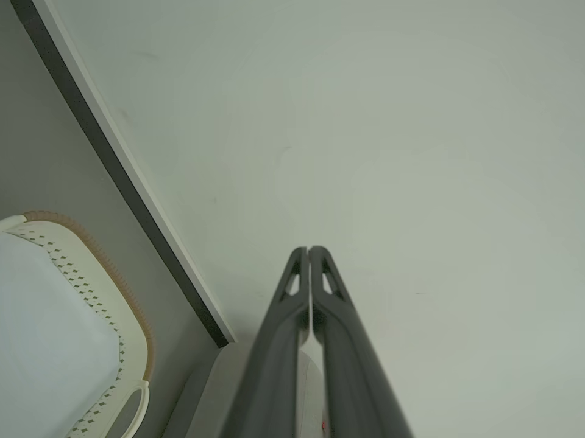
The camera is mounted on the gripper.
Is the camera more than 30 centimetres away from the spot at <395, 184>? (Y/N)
Y
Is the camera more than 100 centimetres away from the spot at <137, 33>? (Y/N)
N
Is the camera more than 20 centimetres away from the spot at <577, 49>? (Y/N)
Y
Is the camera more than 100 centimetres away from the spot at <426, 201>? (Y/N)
N
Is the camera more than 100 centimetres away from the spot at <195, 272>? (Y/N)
N
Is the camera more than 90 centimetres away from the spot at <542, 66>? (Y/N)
N
